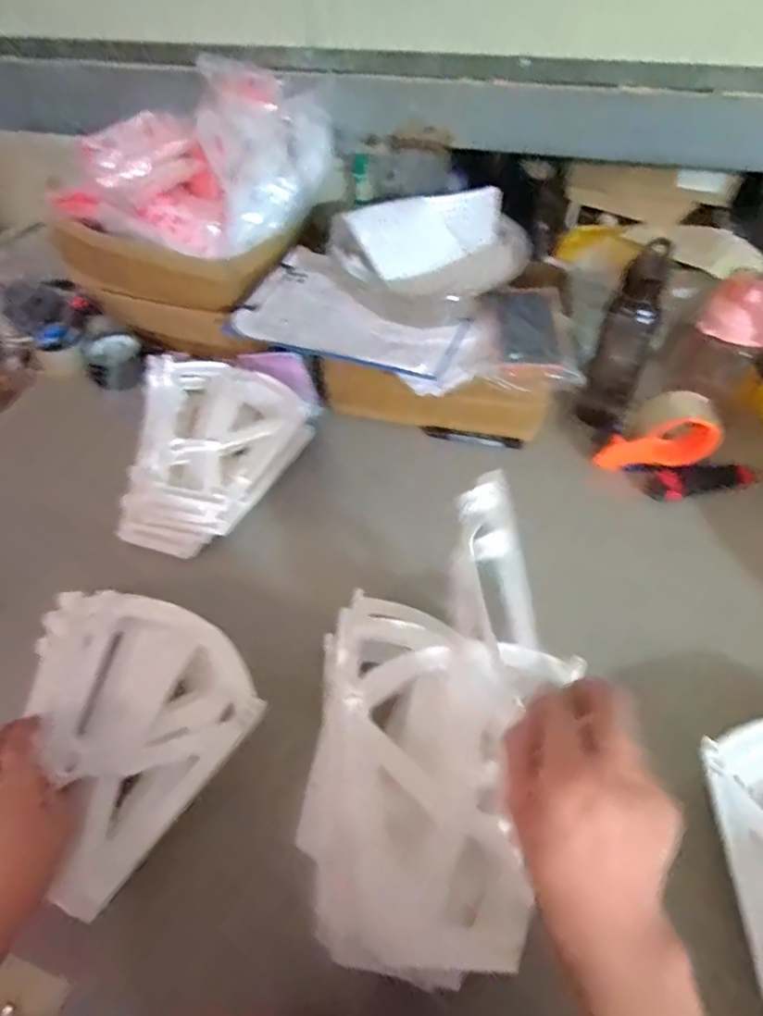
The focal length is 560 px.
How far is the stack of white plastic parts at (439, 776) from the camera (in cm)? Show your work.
Opposite edges: (452, 627), (380, 975)
Physical size ≈ 30.7 cm
Size in the image = √((452 - 380)² + (975 - 627)²) = 355 px
Distance from the camera = focal length × physical size / size in the image = 560 × 30.7 / 355 = 48.4 cm
